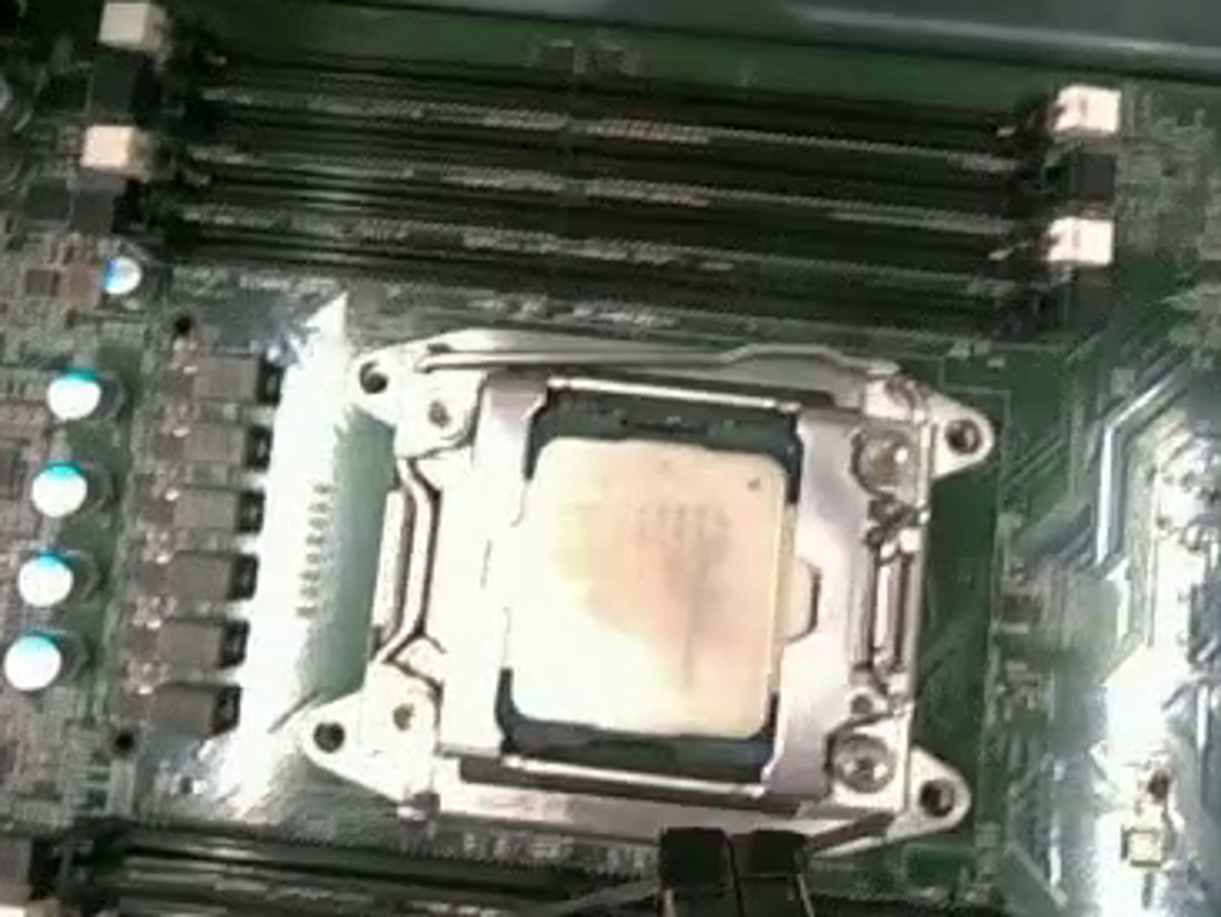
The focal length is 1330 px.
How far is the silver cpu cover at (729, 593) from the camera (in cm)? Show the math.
Actual span: about 8.2 cm
Edges: (382, 571), (918, 606)
Apparent span = sqrt((918 - 382)^2 + (606 - 571)^2) = 537 px
Depth = focal length * actual span / apparent span = 1330 * 8.2 / 537 = 20.3 cm
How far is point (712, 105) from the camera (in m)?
0.216
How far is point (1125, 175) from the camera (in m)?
0.216
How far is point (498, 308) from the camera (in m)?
0.213
